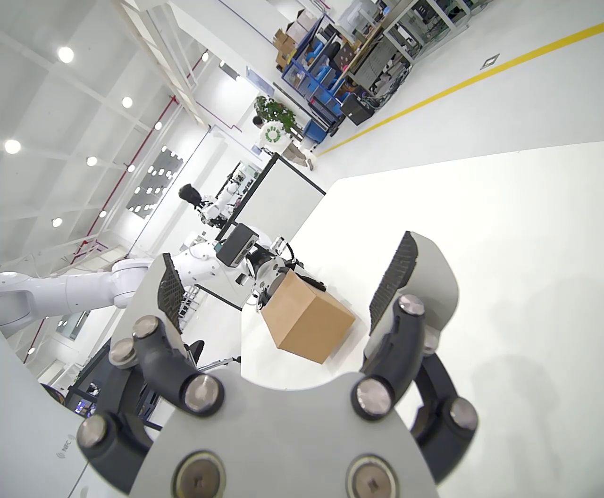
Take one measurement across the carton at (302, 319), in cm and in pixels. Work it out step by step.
Real size ~ 12.4 cm
Endpoints: (270, 299), (341, 345)
Size in the image = sqrt((341 - 270)**2 + (345 - 299)**2) = 85 px
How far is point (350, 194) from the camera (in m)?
0.66
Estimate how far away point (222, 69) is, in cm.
501.2
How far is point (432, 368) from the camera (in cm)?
7.4
